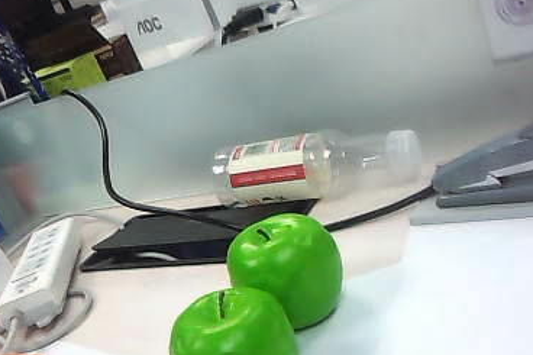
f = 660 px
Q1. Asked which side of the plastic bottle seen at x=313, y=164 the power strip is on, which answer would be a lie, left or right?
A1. Right

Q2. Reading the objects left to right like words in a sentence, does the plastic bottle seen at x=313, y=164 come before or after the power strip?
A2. After

